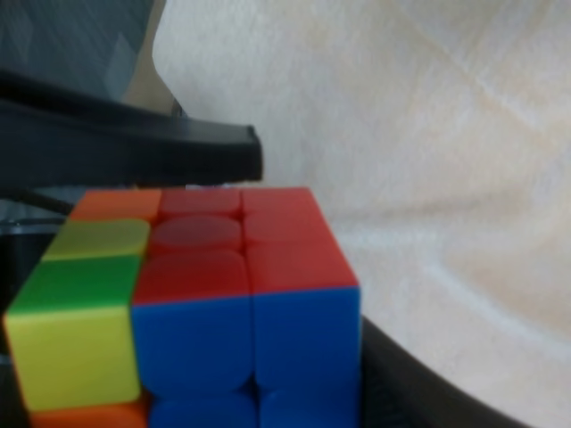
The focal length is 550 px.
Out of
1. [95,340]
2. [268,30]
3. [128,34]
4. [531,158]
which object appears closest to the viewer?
[95,340]

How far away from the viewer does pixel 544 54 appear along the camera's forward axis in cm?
26.2

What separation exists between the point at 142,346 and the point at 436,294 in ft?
0.824

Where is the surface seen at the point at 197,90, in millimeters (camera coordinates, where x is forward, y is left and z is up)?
(366, 62, 90)

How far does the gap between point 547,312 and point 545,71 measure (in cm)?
12.1

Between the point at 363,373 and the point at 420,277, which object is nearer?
the point at 363,373

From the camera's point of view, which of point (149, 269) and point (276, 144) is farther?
point (276, 144)

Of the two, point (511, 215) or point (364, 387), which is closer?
point (364, 387)

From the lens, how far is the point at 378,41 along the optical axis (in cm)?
29.8

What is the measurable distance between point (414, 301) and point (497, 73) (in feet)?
0.436

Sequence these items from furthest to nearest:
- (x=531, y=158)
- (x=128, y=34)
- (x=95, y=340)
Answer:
(x=128, y=34) → (x=531, y=158) → (x=95, y=340)

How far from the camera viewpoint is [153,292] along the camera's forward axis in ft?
0.290

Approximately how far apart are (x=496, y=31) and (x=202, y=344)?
24.1 centimetres

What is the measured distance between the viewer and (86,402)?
0.295 ft

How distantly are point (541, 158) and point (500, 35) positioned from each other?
0.064 meters

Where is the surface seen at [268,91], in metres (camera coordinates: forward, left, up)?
(0.339, 0.014, 0.083)

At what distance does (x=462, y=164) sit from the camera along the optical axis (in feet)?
0.959

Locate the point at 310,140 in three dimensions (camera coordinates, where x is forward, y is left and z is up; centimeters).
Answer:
(33.4, -1.2, 5.2)

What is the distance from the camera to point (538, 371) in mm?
290

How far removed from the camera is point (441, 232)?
306 mm

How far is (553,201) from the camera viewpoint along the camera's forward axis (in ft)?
0.905

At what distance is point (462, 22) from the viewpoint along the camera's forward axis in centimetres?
27.6

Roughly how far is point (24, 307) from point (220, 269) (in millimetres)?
31
